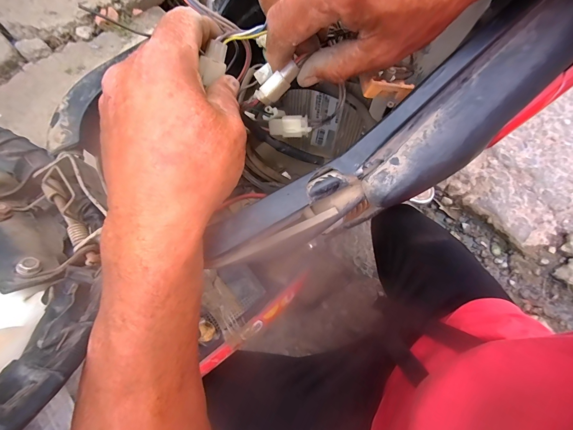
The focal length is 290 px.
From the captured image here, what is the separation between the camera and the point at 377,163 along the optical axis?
212 millimetres

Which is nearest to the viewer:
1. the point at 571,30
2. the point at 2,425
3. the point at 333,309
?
the point at 2,425

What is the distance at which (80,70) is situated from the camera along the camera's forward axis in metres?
1.083

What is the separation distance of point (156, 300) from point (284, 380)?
41.7 cm

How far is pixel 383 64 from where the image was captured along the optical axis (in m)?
0.180

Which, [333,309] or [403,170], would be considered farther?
[333,309]

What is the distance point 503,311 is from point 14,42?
1.762 meters

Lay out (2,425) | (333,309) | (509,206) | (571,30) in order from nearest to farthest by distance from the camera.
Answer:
1. (2,425)
2. (571,30)
3. (333,309)
4. (509,206)

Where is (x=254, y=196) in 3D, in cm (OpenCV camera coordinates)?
(-3.8, -2.1, 33.6)

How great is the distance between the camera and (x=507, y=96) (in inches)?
7.55

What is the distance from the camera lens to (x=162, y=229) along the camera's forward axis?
0.141m

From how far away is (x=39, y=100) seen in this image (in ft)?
3.325

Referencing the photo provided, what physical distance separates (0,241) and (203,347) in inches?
12.76

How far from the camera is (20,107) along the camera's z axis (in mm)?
1008

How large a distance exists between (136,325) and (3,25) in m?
1.631

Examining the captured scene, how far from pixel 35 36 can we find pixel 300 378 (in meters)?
1.510

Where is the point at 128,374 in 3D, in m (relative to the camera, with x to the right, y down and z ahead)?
(-0.079, 0.080, 0.143)

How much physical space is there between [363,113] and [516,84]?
10.6 cm

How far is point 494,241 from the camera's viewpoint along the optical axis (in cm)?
93.2

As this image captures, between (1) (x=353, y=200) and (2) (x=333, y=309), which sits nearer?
(1) (x=353, y=200)

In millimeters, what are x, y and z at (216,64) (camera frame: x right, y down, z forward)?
(-49, -106, 201)

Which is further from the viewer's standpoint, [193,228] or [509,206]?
[509,206]

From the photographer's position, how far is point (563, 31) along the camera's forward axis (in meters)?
0.187
